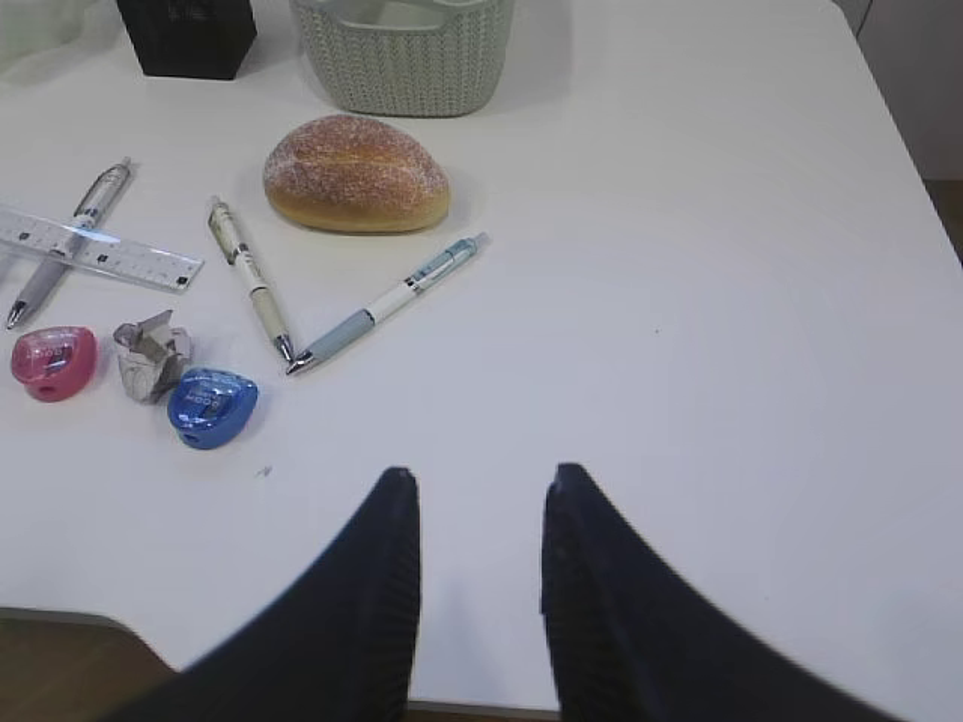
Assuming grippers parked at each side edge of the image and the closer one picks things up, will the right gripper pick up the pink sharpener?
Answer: No.
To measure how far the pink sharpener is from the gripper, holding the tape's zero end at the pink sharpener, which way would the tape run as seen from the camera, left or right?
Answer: Right.
